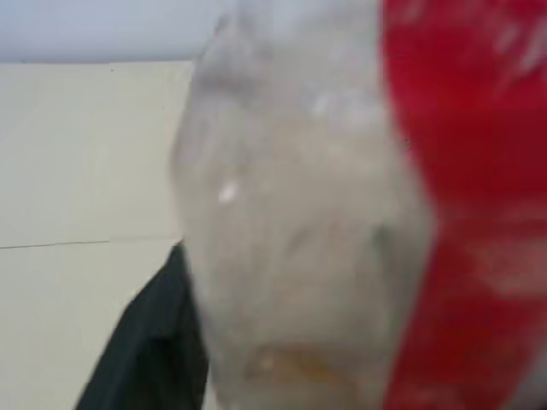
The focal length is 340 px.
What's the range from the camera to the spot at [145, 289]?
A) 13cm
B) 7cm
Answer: B
